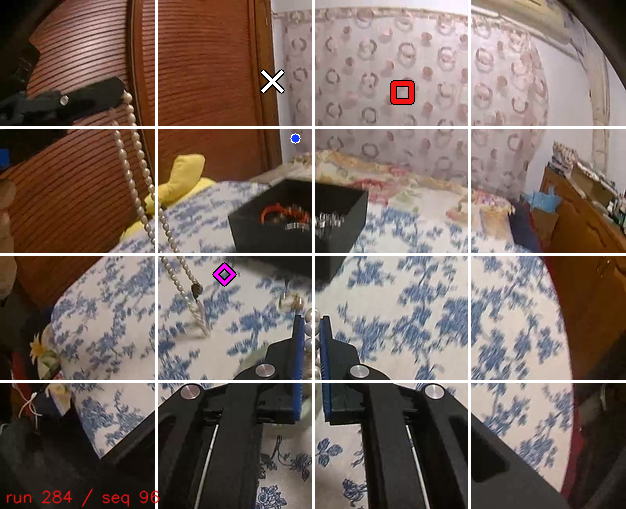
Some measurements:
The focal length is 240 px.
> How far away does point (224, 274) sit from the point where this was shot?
~27cm.
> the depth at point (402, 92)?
~147cm.
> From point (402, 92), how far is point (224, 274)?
~201cm.
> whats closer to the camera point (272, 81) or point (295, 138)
Point (272, 81).
